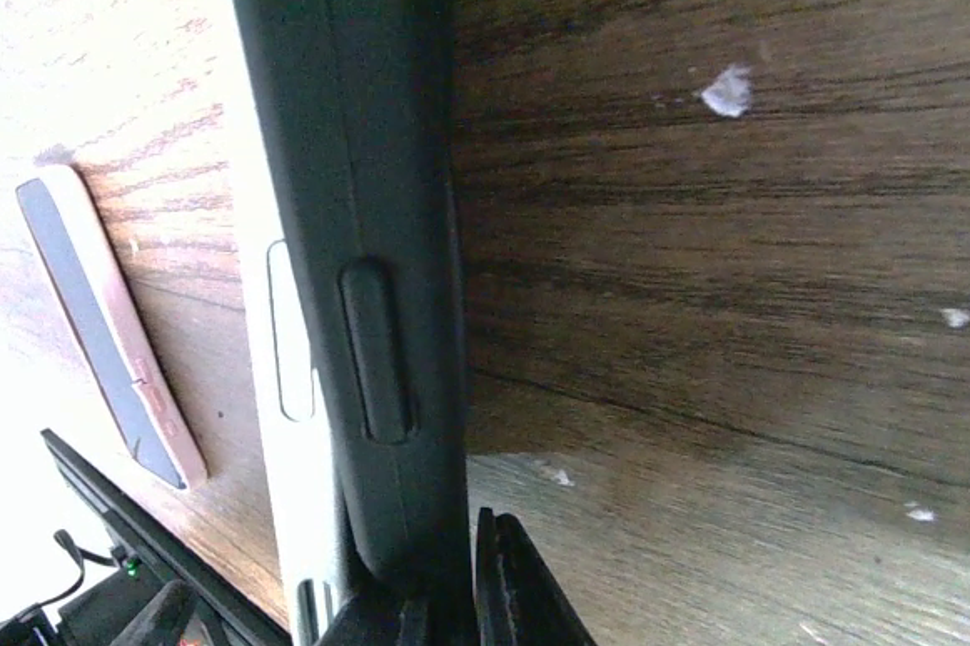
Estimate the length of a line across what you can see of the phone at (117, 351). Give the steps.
True size ≈ 14.8 cm
Edge pixels: (40, 169), (176, 488)
Size in the image = sqrt((176 - 40)^2 + (488 - 169)^2) = 347 px
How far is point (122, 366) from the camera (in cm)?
27.4
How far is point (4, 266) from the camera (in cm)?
45.0
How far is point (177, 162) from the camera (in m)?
0.19
